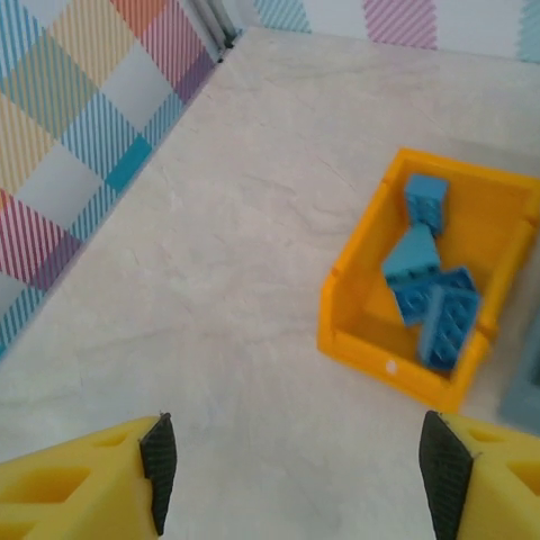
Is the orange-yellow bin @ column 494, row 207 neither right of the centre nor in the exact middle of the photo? No.
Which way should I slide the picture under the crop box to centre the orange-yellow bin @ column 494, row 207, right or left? Left.
